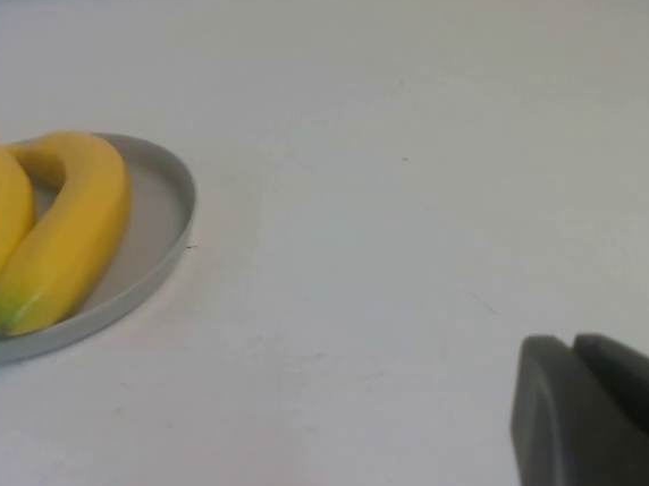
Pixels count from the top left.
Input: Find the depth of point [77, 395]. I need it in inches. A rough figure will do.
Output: about 12 inches
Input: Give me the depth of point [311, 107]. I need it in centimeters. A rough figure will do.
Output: about 49 centimeters
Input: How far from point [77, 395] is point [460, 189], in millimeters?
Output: about 231 millimeters
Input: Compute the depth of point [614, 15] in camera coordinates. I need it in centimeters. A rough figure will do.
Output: about 57 centimeters
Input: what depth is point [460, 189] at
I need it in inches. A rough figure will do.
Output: about 16 inches
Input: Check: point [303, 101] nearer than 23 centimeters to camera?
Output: nope
